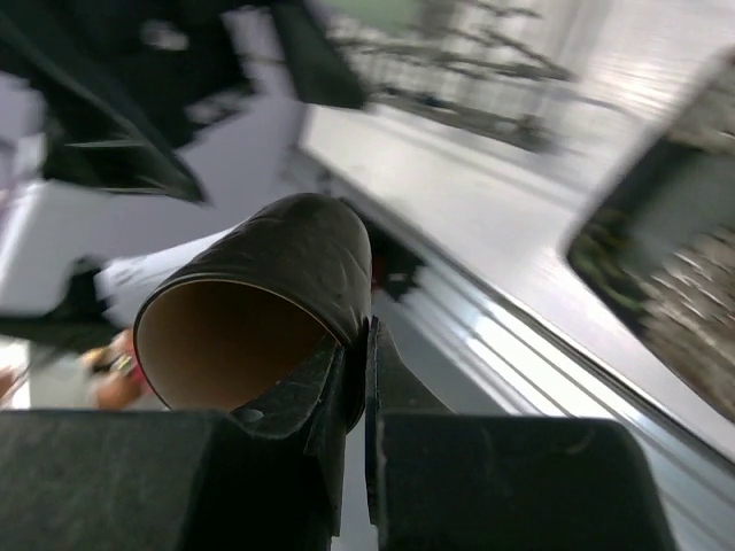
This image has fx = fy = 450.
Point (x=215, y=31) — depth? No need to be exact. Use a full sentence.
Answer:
From the viewpoint of this photo, point (x=215, y=31) is 24 cm away.
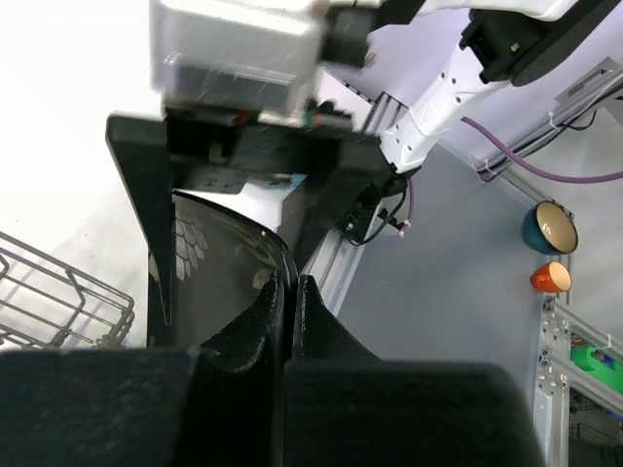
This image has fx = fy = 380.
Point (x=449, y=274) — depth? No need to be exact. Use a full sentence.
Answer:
From the viewpoint of this photo, point (x=449, y=274) is 72 cm away.
